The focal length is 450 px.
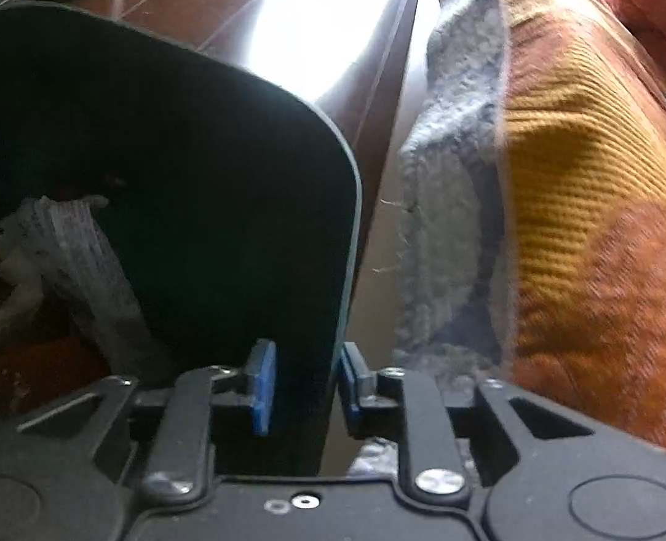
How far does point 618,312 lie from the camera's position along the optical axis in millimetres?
130

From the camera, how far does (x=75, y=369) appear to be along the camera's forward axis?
224 millimetres

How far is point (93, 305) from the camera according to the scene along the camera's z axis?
0.746 ft

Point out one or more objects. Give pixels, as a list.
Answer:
- white paper [83, 244]

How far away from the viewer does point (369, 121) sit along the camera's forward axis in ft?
2.369

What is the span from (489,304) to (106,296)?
0.194 meters

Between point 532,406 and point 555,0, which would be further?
point 555,0

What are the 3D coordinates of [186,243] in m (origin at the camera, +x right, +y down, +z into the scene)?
(-0.073, -0.013, 0.220)

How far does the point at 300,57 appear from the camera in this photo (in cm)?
72.7

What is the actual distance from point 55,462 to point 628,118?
252mm

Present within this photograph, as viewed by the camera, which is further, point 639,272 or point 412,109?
point 412,109

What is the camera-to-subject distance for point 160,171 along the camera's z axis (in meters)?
0.208

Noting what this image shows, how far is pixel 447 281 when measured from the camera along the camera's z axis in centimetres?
22.1

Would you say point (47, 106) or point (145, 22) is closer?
point (47, 106)

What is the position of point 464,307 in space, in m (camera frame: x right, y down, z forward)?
(0.060, 0.017, 0.203)

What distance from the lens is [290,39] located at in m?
0.737

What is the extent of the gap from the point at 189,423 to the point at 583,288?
13.4 centimetres
